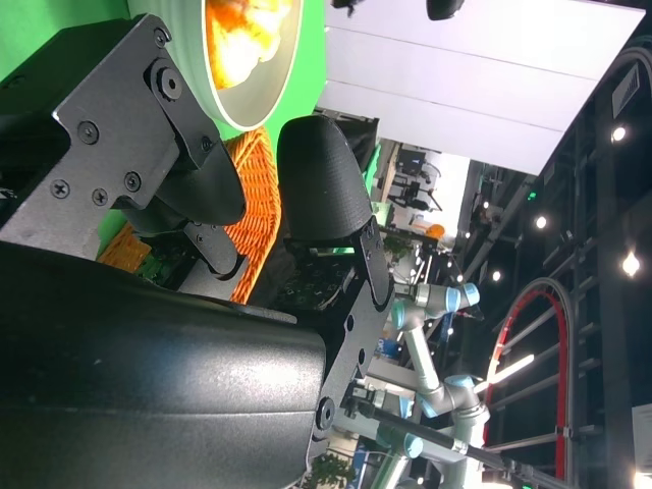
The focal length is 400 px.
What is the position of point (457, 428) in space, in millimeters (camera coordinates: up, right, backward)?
(-702, 479, -1490)

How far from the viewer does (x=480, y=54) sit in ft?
6.322

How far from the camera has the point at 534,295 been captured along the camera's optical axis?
479.1 centimetres

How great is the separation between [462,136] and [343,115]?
50.96 inches

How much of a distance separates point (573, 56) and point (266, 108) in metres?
1.956

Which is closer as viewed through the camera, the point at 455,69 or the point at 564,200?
the point at 455,69

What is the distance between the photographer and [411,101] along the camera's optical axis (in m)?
2.303

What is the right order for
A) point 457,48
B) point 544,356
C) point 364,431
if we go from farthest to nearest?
point 544,356
point 457,48
point 364,431

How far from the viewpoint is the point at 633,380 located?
300.4 cm

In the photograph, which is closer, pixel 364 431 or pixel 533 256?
pixel 364 431

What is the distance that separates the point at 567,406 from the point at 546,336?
114.1cm

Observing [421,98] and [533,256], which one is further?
[533,256]

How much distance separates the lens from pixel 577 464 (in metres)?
3.396

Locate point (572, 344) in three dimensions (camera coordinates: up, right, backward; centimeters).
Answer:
(-97.0, 229.9, -374.7)

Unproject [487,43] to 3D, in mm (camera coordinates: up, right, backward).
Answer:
(958, 744, -1872)

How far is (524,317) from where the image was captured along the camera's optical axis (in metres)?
5.056

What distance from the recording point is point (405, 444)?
3.986 feet

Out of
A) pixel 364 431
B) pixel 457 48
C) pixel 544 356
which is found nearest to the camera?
pixel 364 431

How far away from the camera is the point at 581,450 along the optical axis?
3.428m

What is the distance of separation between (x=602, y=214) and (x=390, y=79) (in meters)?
2.917

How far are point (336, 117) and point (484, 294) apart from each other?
16.637 feet

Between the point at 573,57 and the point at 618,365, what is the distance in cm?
259.2

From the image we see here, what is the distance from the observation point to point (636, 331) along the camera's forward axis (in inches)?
122.26
